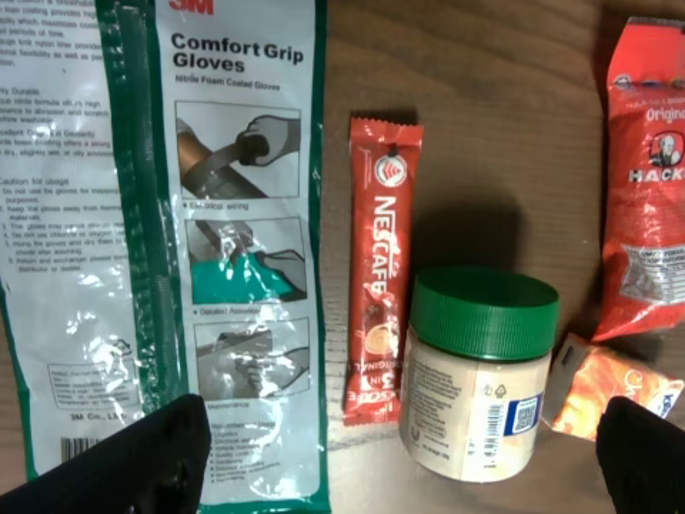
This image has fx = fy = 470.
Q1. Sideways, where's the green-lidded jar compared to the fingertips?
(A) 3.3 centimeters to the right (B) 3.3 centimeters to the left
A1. A

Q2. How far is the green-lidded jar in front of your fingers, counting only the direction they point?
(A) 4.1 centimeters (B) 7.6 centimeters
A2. B

